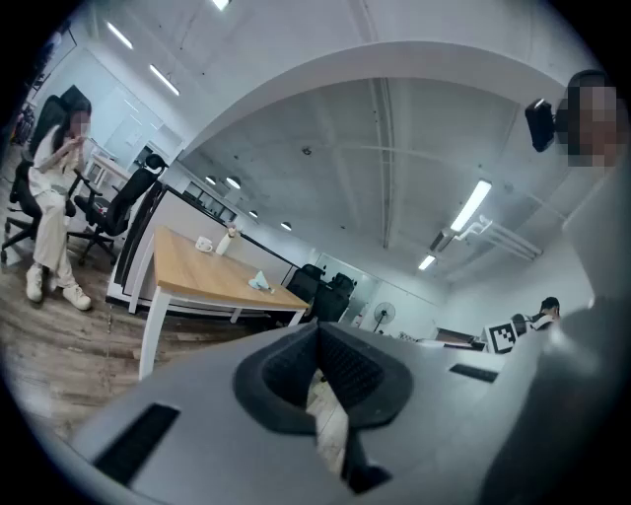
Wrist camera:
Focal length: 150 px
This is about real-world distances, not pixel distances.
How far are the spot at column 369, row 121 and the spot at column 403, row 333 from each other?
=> about 600.1cm
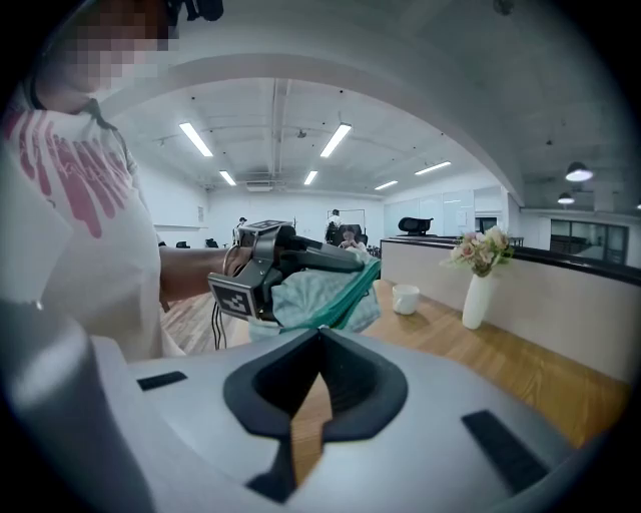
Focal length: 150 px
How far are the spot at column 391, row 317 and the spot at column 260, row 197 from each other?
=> about 595.8cm
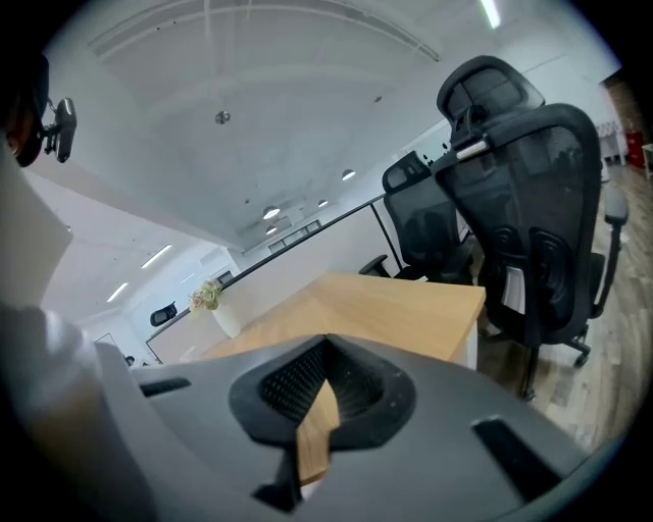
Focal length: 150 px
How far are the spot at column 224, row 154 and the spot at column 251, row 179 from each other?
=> about 114.5cm
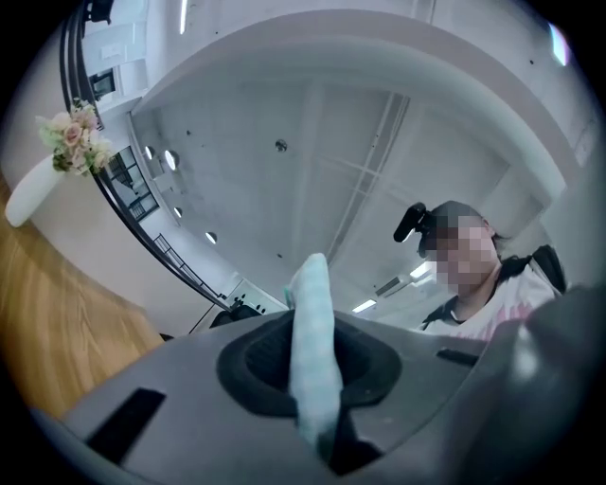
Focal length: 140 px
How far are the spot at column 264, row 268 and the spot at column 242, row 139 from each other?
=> about 413.1cm
